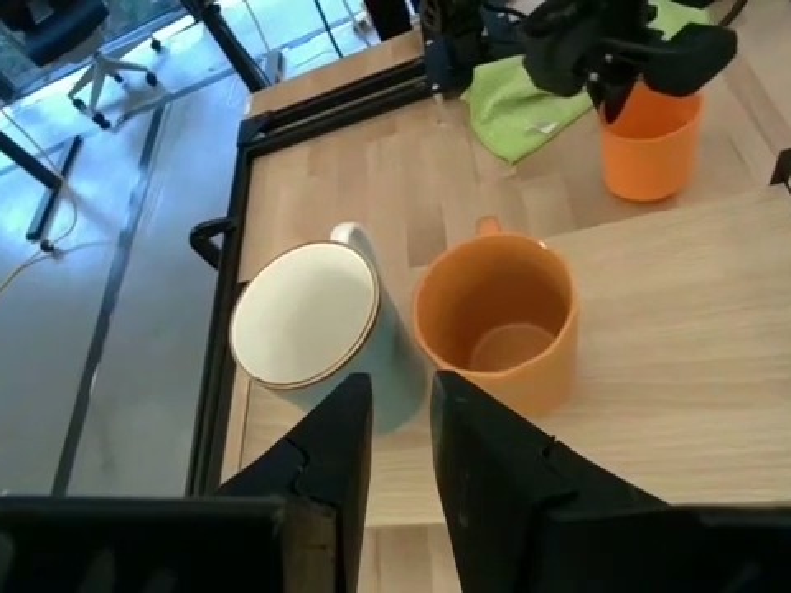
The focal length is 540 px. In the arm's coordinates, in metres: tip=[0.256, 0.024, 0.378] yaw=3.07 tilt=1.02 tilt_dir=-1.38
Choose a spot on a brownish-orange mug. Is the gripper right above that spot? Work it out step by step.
Brownish-orange mug: at (493, 307)
Spot straight below the gripper: (545, 573)
Offset right in the image: about 0.001 m
Offset up in the image: about 0.148 m
Image right, in the arm's axes = (cos(yaw), sin(yaw)) = (cos(3.07), sin(3.07)) = (-0.997, 0.072)
Image up, in the arm's axes = (-sin(yaw), cos(yaw)) = (-0.072, -0.997)
Move = offset right * image right + offset up * image up = 0.001 * (-0.997, 0.072) + 0.148 * (-0.072, -0.997) = (-0.012, -0.147) m
Goal = tip + move = (0.256, 0.024) + (-0.012, -0.147) = (0.244, -0.123) m
Length of the move = sqrt((-0.012)^2 + (-0.147)^2) = 0.147 m
Lined up (within 0.02 m)? 0.147 >= 0.02, so no
